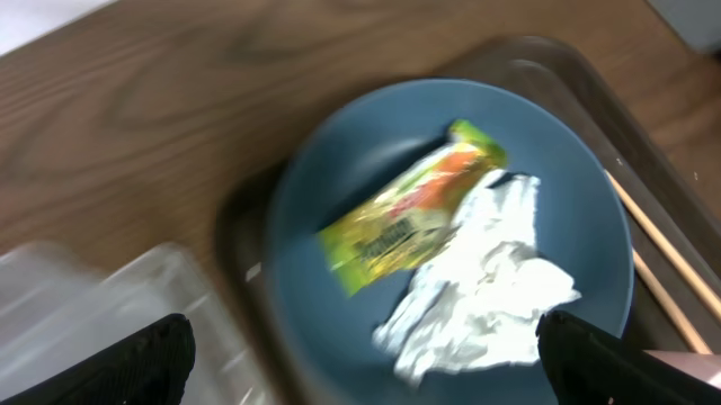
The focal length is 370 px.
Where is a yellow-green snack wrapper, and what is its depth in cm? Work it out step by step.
Pixel: (386, 236)
Opposite edges: (336, 276), (497, 145)
Size in pixels = sqrt((497 - 336)**2 + (276 - 145)**2) = 208 px
Real size ~ 13.1 cm
Depth = focal length * real size / size in pixels = 370 * 13.1 / 208 = 23.3 cm
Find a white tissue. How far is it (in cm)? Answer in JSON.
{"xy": [459, 327], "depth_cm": 21.4}
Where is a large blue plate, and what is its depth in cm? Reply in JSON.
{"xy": [386, 129], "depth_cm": 23.7}
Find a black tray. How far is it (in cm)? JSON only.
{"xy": [530, 65], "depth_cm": 27.5}
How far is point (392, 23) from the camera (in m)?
0.288
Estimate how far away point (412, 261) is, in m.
0.225
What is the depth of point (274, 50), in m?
0.286
